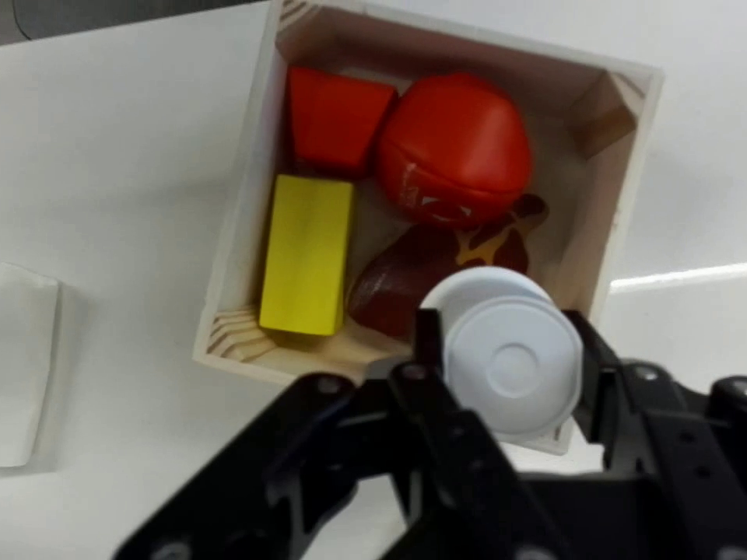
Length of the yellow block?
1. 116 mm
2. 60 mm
2
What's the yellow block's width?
30 mm
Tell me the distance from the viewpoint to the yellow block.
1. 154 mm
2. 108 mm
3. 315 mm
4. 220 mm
4
